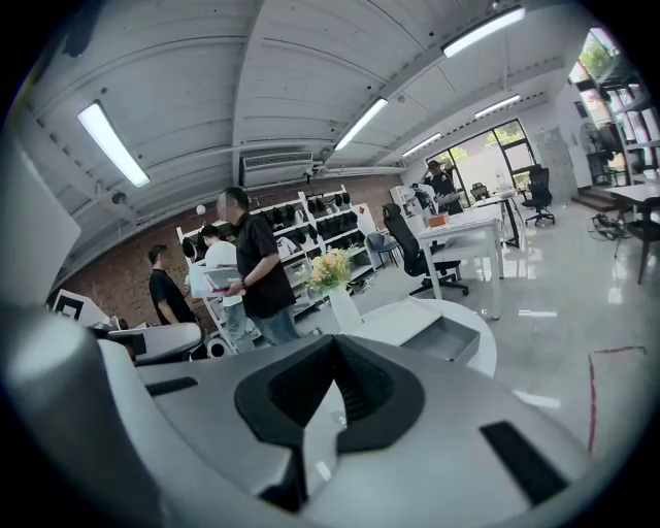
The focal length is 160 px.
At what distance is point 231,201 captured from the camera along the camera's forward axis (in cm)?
89.3

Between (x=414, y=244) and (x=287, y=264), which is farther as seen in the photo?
(x=287, y=264)

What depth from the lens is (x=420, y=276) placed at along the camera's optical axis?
7.279 ft

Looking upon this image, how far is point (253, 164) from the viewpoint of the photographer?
206.9cm

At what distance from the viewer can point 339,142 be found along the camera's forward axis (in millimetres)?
2245

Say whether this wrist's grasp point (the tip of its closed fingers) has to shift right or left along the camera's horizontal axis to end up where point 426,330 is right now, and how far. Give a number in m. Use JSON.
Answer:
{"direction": "right", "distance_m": 0.237}

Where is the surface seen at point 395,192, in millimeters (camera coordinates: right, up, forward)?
(1872, 2094, 4446)

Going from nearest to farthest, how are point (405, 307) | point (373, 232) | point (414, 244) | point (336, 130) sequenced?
point (405, 307), point (414, 244), point (336, 130), point (373, 232)

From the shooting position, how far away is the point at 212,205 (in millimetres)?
2313

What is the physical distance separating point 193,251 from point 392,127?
437.0 centimetres

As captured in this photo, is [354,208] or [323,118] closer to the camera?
[323,118]

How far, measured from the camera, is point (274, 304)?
0.906 meters

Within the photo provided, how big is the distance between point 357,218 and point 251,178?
2.144 metres

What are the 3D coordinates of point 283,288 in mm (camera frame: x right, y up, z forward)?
(-339, -188, 959)

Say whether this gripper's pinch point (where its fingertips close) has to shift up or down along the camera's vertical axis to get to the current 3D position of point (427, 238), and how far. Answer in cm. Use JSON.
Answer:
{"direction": "up", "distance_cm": 21.6}

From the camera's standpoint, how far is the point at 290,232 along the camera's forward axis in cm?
245.6

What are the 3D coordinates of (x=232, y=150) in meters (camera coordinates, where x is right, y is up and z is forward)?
(-1.356, 1.438, 1.561)

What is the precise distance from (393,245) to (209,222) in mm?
3595

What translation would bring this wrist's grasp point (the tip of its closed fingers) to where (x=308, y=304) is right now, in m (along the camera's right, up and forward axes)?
(-0.413, -0.664, 2.248)

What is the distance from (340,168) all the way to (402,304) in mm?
3729

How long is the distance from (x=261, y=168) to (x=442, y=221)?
8.863 feet

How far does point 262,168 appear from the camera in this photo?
7.373 feet

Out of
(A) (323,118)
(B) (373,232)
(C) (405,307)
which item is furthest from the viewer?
(B) (373,232)

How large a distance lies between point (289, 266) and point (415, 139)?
4346 mm

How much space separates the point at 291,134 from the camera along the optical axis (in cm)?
210.0

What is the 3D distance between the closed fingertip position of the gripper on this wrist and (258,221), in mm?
974

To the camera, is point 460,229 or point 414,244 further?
point 414,244
